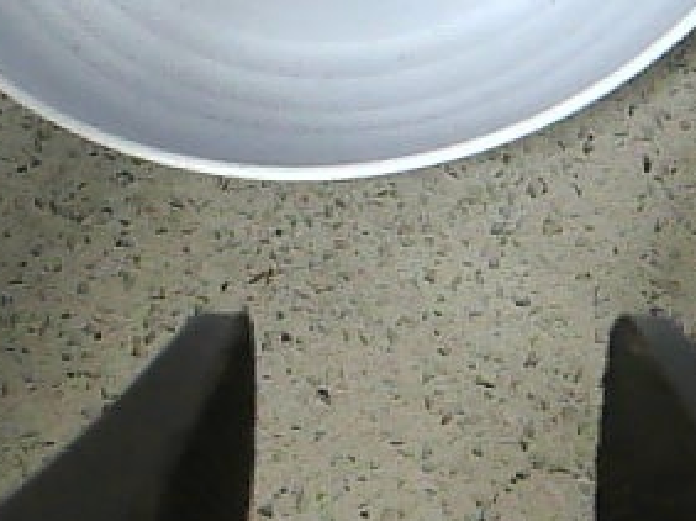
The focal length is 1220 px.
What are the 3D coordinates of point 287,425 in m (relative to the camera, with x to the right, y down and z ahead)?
(-0.012, 0.032, 0.251)

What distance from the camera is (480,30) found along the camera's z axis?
252 millimetres

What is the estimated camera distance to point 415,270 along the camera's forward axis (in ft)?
0.832

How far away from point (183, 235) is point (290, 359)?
0.118 feet

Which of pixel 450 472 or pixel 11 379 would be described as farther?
pixel 11 379

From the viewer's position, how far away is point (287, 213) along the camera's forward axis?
0.262m

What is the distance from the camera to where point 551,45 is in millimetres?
242

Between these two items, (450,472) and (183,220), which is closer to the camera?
(450,472)

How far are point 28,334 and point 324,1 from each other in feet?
0.308

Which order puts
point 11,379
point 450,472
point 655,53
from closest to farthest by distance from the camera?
point 655,53, point 450,472, point 11,379

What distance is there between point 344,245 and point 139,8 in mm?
70

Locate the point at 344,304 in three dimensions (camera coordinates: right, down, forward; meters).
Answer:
(-0.001, 0.009, 0.255)

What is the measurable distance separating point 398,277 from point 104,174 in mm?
70

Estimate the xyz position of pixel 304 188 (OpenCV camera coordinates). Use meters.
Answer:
(-0.009, -0.015, 0.262)

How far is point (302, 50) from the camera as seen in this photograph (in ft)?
0.847

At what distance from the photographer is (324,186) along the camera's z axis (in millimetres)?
261

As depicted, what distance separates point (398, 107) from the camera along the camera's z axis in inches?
9.63

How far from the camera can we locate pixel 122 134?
9.31 inches

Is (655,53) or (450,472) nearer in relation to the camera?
(655,53)

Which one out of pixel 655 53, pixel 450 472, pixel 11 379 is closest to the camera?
pixel 655 53

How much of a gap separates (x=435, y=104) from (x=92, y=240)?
8.1 centimetres

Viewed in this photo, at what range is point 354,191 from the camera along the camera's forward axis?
26.0 cm
